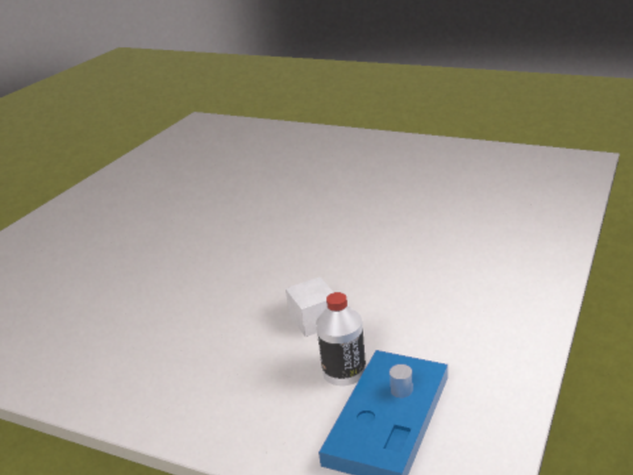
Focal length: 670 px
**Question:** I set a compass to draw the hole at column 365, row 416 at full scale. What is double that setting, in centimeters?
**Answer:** 2.6 cm.

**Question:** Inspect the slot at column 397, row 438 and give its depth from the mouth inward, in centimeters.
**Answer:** 0.8 cm.

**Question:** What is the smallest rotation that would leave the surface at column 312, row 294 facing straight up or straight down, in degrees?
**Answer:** 0 degrees.

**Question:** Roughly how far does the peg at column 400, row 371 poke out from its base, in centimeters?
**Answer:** 3.6 cm.

